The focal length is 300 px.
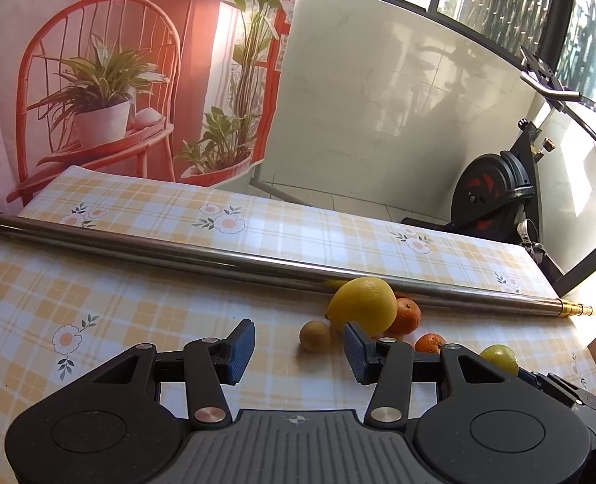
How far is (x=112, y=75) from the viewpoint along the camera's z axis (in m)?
0.46

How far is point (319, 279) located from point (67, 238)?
279mm

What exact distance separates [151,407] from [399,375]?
67 millimetres

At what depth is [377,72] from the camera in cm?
111.9

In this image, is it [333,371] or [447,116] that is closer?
[333,371]

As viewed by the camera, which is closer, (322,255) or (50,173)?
(322,255)

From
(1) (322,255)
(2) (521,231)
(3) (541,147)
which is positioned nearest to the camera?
(1) (322,255)

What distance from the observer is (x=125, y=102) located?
0.52m

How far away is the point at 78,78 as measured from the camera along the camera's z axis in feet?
1.28

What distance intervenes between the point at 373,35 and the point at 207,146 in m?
0.84

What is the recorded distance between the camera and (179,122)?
0.72m

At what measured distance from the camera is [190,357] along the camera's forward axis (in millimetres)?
85

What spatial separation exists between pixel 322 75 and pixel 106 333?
4.049ft

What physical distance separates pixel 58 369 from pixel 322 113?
1.29m

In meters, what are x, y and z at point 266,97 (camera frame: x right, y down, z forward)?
(-0.113, -0.524, 0.992)

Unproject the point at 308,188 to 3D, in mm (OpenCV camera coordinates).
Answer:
(53, -261, 1456)

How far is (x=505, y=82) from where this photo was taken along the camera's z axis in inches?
42.03

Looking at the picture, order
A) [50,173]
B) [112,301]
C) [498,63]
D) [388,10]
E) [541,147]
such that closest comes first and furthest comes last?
[112,301]
[50,173]
[541,147]
[388,10]
[498,63]

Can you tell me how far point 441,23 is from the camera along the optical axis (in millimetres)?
973

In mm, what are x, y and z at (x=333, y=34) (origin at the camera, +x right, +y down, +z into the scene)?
(144, -858, 1015)

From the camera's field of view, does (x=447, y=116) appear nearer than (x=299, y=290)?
No

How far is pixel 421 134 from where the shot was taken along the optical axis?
1292mm

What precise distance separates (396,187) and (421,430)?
1.53 metres
